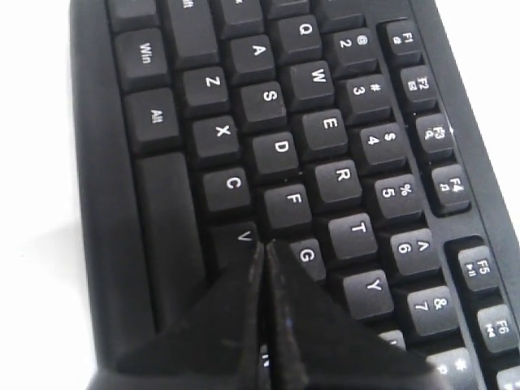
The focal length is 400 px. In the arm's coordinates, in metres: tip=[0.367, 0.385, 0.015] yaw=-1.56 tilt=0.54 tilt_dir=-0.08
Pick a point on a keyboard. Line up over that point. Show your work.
Keyboard: at (325, 129)
Going straight down, the gripper lands at: (261, 288)
Error right in the picture ≈ 0.022 m
Error up in the picture ≈ 0.055 m
Picture right, in the arm's axes = (cos(yaw), sin(yaw)) = (cos(-1.56), sin(-1.56)) = (0.011, -1.000)
Picture up, in the arm's axes = (-sin(yaw), cos(yaw)) = (1.000, 0.011)
Move = error right × picture right + error up × picture up = 0.022 × (0.011, -1.000) + 0.055 × (1.000, 0.011) = (0.055, -0.021) m
Target = tip + move = (0.367, 0.385) + (0.055, -0.021) = (0.422, 0.364) m
Distance to move = √(0.055² + (-0.021)²) = 0.059 m
Lined up before moving (within 0.02 m)? 0.059 ≥ 0.02, so no
